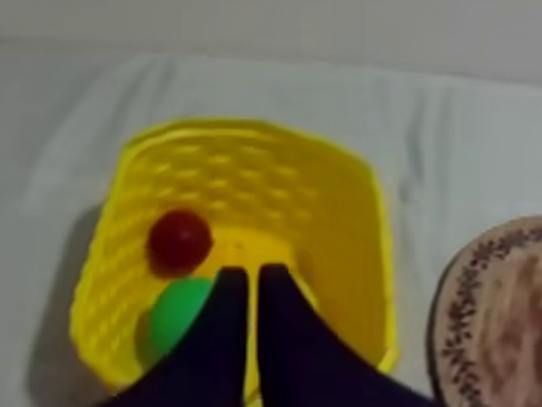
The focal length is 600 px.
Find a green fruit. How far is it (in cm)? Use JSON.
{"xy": [183, 297], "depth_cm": 39.0}
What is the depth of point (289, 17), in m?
0.678
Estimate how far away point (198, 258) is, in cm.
45.0
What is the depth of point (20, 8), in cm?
69.0
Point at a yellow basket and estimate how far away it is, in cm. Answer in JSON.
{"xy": [280, 189], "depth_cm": 47.9}
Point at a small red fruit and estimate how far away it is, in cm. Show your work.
Location: (180, 231)
Endpoints: (148, 241), (211, 241)
Apparent size = 211 - 148 = 63 px
Physical size ≈ 4.8 cm
Distance from the camera = focal length * physical size / apparent size = 600 * 4.8 / 63 = 45.7 cm
